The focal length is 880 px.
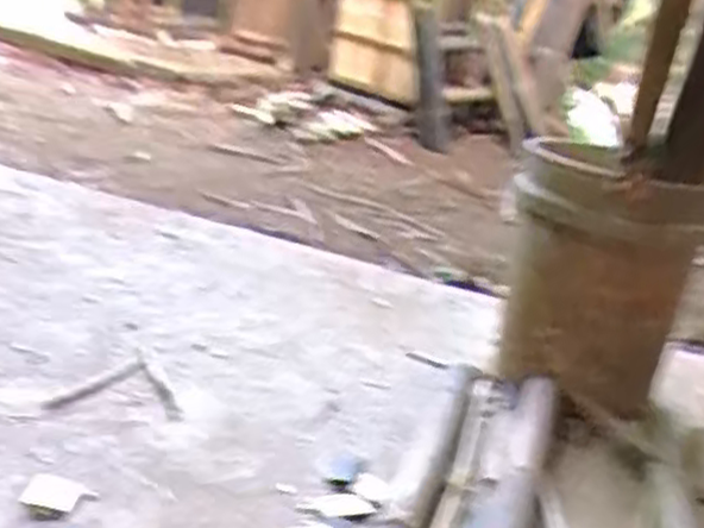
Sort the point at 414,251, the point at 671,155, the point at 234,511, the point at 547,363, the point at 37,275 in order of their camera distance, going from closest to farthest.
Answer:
1. the point at 234,511
2. the point at 671,155
3. the point at 547,363
4. the point at 37,275
5. the point at 414,251

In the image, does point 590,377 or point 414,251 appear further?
point 414,251

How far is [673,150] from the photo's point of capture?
1117 millimetres

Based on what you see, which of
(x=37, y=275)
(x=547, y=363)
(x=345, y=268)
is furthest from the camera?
(x=345, y=268)

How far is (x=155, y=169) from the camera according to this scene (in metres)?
2.708

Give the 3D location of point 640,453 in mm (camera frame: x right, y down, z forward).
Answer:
(395, 260, 1196)

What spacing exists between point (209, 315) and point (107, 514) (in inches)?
20.27

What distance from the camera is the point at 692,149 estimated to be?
3.645 ft

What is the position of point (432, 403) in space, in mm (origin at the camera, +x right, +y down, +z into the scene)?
(110, 191, 1200)

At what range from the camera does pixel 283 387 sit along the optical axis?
1.242 metres

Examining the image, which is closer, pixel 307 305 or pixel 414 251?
pixel 307 305

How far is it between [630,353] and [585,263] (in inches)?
5.79

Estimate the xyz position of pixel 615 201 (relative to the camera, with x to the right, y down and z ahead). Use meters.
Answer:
(0.337, -0.080, 1.118)

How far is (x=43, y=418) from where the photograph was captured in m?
1.098

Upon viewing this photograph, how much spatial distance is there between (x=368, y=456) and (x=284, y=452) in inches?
4.14

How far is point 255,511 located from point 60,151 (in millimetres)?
1990

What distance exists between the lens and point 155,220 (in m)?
1.732

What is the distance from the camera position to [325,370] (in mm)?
1301

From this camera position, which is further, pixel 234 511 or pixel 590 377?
pixel 590 377

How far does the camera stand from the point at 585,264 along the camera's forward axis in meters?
1.167

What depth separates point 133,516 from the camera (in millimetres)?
949

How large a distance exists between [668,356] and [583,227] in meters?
0.349

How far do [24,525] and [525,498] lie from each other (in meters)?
0.547
